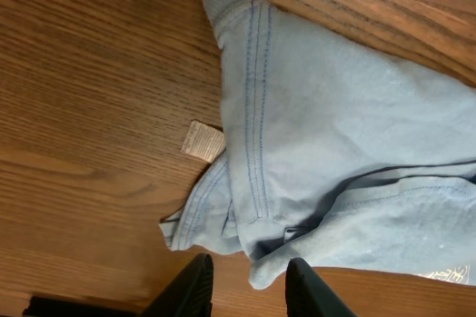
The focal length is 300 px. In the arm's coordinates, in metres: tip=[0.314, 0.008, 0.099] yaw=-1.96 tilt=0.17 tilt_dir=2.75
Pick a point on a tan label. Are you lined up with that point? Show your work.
Tan label: pixel (205, 144)
Spot straight below the gripper: (250, 130)
Offset right in the picture ~ -0.030 m
Offset up in the picture ~ -0.022 m
Picture right, in the arm's axes = (cos(yaw), sin(yaw)) = (cos(-1.96), sin(-1.96)) = (-0.379, -0.925)
Picture up, in the arm's axes = (-sin(yaw), cos(yaw)) = (0.925, -0.379)
Move = offset right * picture right + offset up * picture up = -0.030 * (-0.379, -0.925) + (-0.022) * (0.925, -0.379) = (-0.009, 0.036) m
New position = tip + move = (0.314, 0.008) + (-0.009, 0.036) = (0.305, 0.044) m
Distance to move = sqrt((-0.009)**2 + 0.036**2) = 0.037 m
Lined up (within 0.02 m)? 0.037 >= 0.02, so no
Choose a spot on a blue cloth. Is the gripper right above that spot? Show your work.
Blue cloth: pixel (374, 175)
Spot straight below the gripper: (250, 130)
Offset right in the picture ~ 0.080 m
Offset up in the picture ~ -0.033 m
Picture right, in the arm's axes = (cos(yaw), sin(yaw)) = (cos(-1.96), sin(-1.96)) = (-0.379, -0.925)
Picture up, in the arm's axes = (-sin(yaw), cos(yaw)) = (0.925, -0.379)
Move = offset right * picture right + offset up * picture up = 0.080 * (-0.379, -0.925) + (-0.033) * (0.925, -0.379) = (-0.061, -0.061) m
New position = tip + move = (0.314, 0.008) + (-0.061, -0.061) = (0.253, -0.053) m
Distance to move = sqrt((-0.061)**2 + (-0.061)**2) = 0.086 m
Lined up (within 0.02 m)? 0.086 >= 0.02, so no
